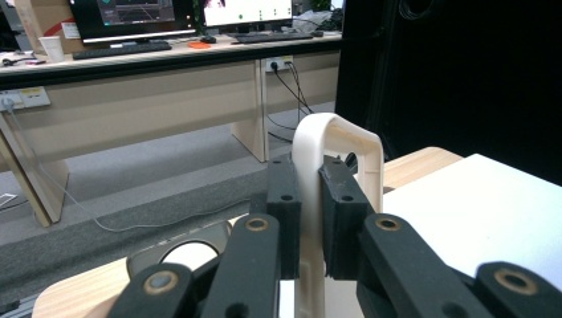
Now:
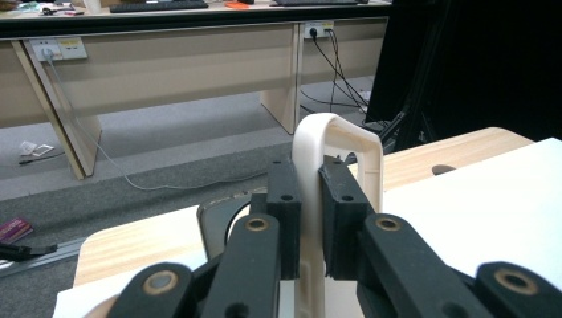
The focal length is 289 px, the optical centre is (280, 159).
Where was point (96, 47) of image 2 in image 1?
[59, 93]
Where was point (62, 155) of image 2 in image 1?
[26, 203]
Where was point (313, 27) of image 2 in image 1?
[273, 61]
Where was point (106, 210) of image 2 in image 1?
[75, 256]
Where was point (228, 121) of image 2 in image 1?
[200, 154]
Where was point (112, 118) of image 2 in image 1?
[80, 160]
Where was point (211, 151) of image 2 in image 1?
[184, 186]
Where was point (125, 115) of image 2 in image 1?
[94, 156]
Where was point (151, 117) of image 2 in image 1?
[121, 156]
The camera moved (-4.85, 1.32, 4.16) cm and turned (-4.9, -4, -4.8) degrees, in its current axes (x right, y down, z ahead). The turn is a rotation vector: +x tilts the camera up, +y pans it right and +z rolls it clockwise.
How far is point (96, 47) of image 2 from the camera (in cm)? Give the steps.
Match in image 1: (59, 93)
Lens distortion: small
With the camera's turn undone = (59, 93) rotated by (4.9, 4, 4.8) degrees = (91, 53)
Shift in y = 53 - 47 = 6 px, too small to triangulate
Estimated depth: about 123.8 cm
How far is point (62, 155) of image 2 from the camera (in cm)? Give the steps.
Match in image 1: (26, 203)
Lens distortion: small
With the camera's turn undone = (26, 203) rotated by (4.9, 4, 4.8) degrees = (60, 157)
Shift in x = 60 - 62 = -2 px, too small to triangulate
Estimated depth: about 168.5 cm
